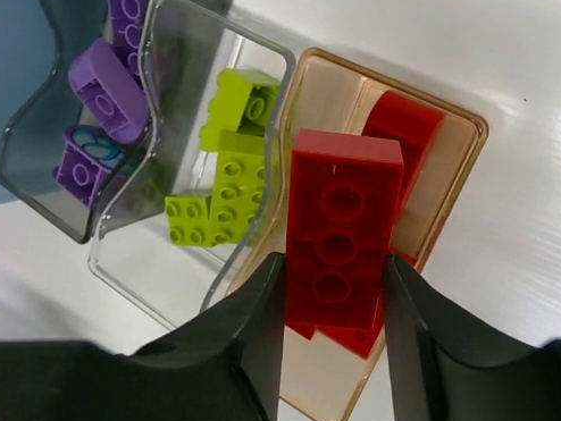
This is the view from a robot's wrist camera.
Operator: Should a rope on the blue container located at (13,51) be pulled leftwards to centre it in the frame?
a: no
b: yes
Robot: a
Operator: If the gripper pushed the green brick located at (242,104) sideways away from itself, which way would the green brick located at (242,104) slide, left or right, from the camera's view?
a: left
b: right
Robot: a
